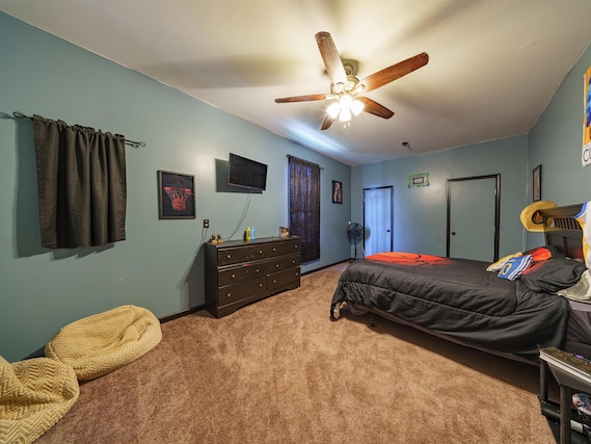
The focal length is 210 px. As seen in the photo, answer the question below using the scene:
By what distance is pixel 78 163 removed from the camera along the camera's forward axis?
6.40ft

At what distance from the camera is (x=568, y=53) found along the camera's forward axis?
5.27 ft

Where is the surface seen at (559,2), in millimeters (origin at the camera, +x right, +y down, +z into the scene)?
(1737, -1438, 1244)

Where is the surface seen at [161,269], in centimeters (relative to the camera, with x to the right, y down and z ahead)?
(-150, 54, 248)

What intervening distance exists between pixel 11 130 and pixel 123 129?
68 centimetres

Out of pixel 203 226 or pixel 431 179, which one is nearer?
pixel 203 226

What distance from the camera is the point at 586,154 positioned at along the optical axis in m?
1.52

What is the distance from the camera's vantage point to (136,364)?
1.79 metres

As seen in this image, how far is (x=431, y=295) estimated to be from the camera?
176 centimetres

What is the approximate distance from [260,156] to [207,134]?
0.86 m

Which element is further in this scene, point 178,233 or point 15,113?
point 178,233

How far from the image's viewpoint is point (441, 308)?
169 cm

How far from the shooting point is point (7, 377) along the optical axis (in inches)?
52.8

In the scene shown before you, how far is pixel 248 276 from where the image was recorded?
2.79m

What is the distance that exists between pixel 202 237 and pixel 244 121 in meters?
1.81

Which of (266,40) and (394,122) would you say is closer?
(266,40)

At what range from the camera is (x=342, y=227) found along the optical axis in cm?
527

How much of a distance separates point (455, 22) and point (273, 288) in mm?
3288

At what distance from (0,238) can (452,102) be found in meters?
4.47

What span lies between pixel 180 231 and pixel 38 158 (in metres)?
1.21

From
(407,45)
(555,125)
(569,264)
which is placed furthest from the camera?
(555,125)

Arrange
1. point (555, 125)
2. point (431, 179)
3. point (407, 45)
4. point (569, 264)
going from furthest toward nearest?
1. point (431, 179)
2. point (555, 125)
3. point (407, 45)
4. point (569, 264)

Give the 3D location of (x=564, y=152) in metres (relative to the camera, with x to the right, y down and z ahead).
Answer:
(2.72, -0.70, 1.91)
